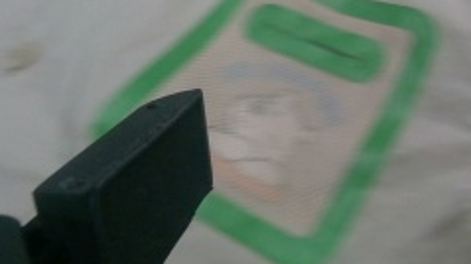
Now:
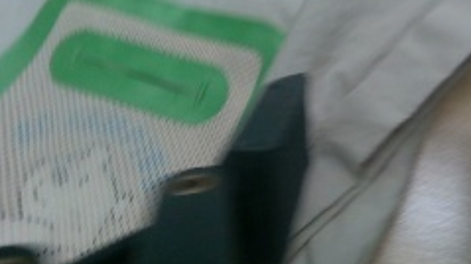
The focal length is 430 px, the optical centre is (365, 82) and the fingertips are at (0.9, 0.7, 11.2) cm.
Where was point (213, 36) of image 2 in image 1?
[373, 19]
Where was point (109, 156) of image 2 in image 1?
[294, 99]
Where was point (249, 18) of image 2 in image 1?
[401, 9]
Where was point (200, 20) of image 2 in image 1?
[362, 6]
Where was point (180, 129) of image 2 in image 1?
[349, 85]
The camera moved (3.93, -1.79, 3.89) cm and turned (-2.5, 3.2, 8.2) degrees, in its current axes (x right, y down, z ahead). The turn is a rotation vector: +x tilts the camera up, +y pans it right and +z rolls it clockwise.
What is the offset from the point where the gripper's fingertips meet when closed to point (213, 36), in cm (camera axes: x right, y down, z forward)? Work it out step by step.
In image 1: (373, 19)
Lens distortion: small
Without the rotation = (373, 19) rotated by (2.5, -3.2, -8.2) degrees = (339, 1)
Shift in x = 339 - 213 = 126 px
Pixels from centre = 339 - 365 = -26 px
Depth = (focal length × move right - pixels from centre × move ahead) / shift = (430 × 3.93 - (-26) × 3.89) / 126 = (1689.9 - (-101.14)) / 126 = 1791.04 / 126 = 14.2 cm
Right of the camera = (x - centre x) × depth / focal length = (213 - 365) × 14.2 / 430 = -5.0 cm
Down from the camera = (y - centre y) × depth / focal length = (36 - 82) × 14.2 / 430 = -1.5 cm
From the fingertips = (right, down, depth) - fingertips = (-5.0, -1.5, 14.2) - (0.9, 0.7, 11.2) = (-5.9, -2.2, 3.0) cm
If I closed now, would that point be between the fingertips? no
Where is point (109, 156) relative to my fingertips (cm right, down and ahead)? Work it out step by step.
In image 1: (294, 99)
Lens distortion: small
Without the rotation = (294, 99) rotated by (2.5, -3.2, -8.2) degrees = (271, 92)
Shift in x = 271 - 109 = 162 px
Pixels from centre = 271 - 365 = -94 px
Depth = (focal length × move right - pixels from centre × move ahead) / shift = (430 × 3.93 - (-94) × 3.89) / 162 = (1689.9 - (-365.66)) / 162 = 2055.56 / 162 = 12.7 cm
Right of the camera = (x - centre x) × depth / focal length = (109 - 365) × 12.7 / 430 = -7.6 cm
Down from the camera = (y - centre y) × depth / focal length = (156 - 82) × 12.7 / 430 = 2.2 cm
From the fingertips = (right, down, depth) - fingertips = (-7.6, 2.2, 12.7) - (0.9, 0.7, 11.2) = (-8.5, 1.5, 1.5) cm
If I closed now, would that point be between the fingertips? no
